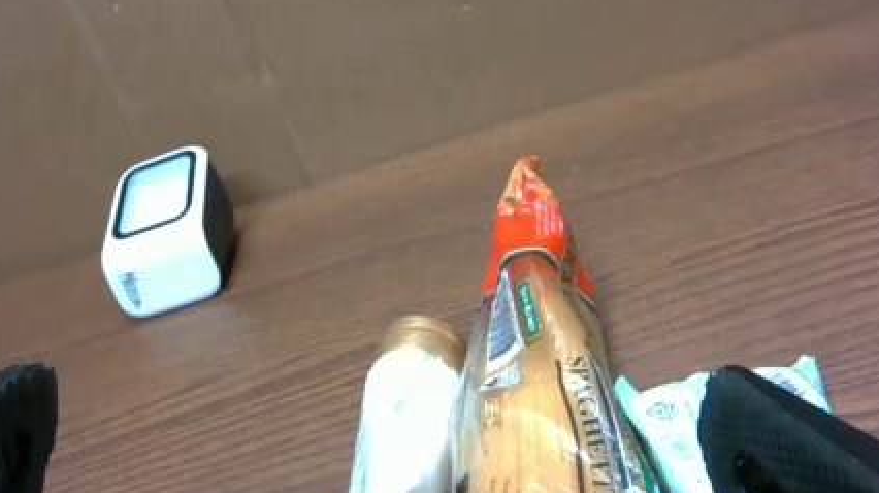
Question: Before I do anything, I need to know how wide the white barcode scanner is. Round it. Use a full sentence.
Answer: The real width of the white barcode scanner is roughly 11 centimetres.

Question: Which of these two is further from the camera: the white barcode scanner, the gold cap? Use a full sentence.
Answer: Comparing the white barcode scanner with the gold cap, the object at greater depth is the white barcode scanner.

